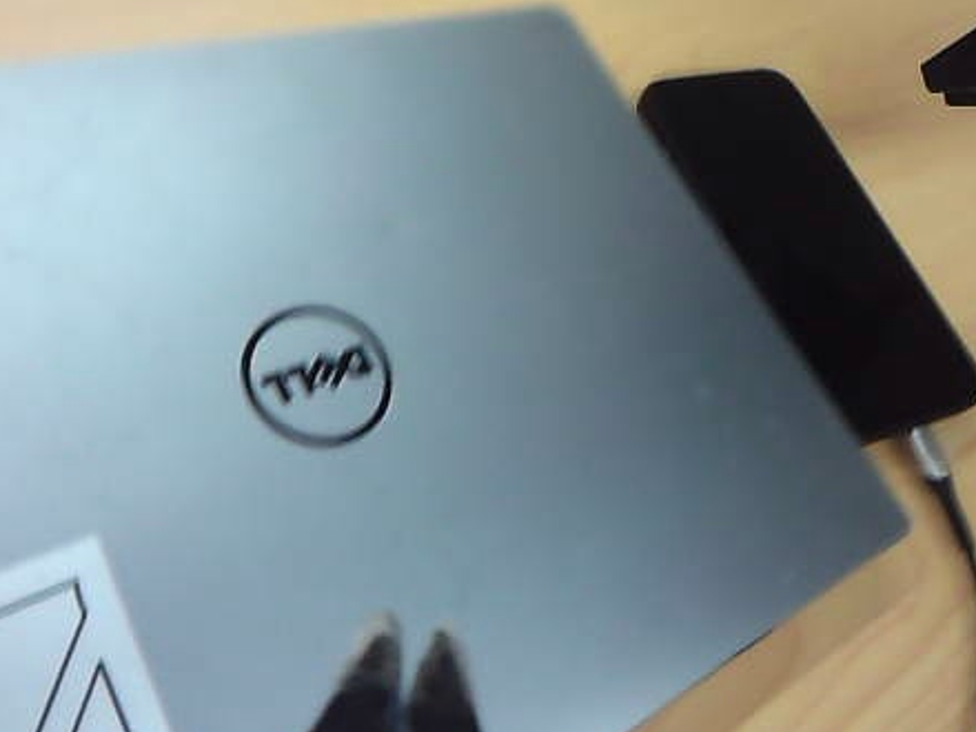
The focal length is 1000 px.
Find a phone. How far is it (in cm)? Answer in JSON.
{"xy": [741, 136], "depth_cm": 40.7}
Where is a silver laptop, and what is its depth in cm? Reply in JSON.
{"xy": [200, 358], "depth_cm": 25.3}
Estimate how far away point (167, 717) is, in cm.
20.8
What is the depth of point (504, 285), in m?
0.306
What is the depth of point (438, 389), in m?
0.276
